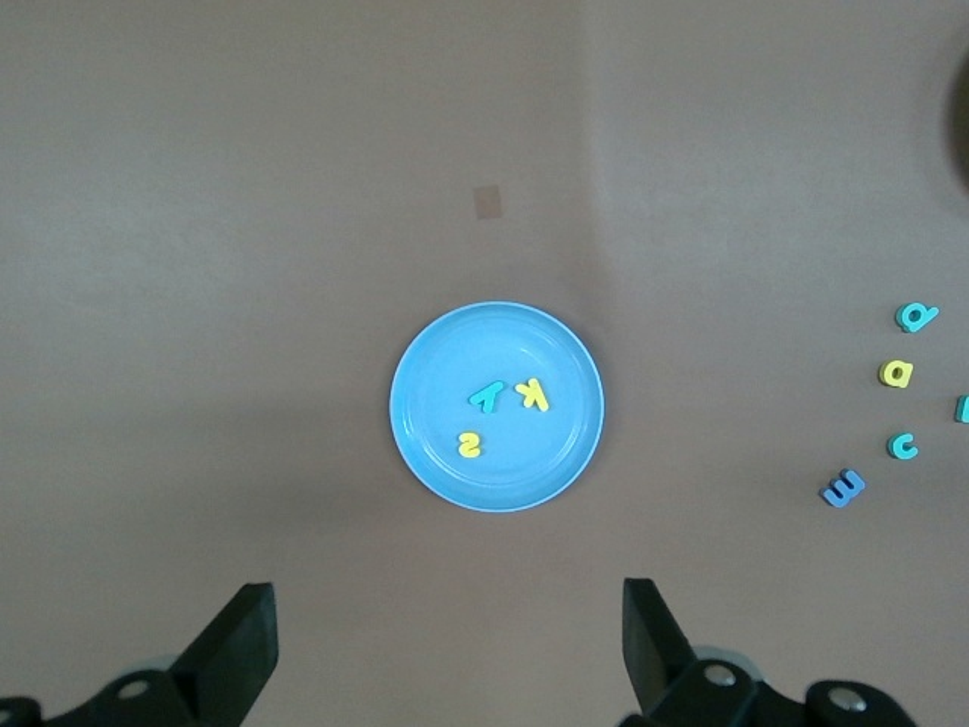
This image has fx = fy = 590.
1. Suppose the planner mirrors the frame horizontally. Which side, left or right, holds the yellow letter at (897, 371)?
left
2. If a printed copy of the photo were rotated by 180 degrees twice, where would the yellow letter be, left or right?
right
